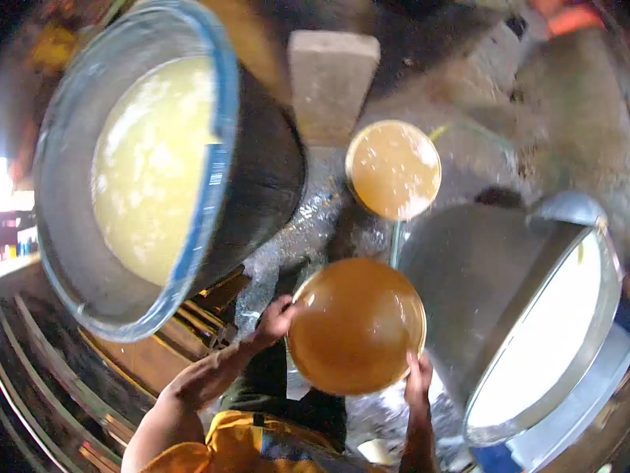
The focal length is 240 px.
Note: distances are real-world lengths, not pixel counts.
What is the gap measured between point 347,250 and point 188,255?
94.6 centimetres

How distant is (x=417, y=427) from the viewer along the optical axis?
0.355m

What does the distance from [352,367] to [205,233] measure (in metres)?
0.510

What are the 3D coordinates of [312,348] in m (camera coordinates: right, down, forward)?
(-0.009, 0.263, 0.528)

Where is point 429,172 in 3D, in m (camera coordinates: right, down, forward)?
(0.365, -0.207, 0.697)

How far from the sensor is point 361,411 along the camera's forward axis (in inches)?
54.65

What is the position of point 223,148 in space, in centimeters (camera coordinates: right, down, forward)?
(-9.0, -8.6, 21.7)

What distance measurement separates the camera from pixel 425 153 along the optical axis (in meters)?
0.682

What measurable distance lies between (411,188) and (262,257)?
74.0cm

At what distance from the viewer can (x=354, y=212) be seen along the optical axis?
1.099 metres

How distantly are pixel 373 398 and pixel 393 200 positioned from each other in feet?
4.526

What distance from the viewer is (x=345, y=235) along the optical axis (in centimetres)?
111.9

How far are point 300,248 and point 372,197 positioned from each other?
19.83 inches

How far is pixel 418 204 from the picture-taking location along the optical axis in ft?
2.362

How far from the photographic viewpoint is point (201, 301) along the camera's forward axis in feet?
3.821

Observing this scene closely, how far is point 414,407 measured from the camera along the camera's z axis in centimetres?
38.3

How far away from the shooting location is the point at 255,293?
3.844ft

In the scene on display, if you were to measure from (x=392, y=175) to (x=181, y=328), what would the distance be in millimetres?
742
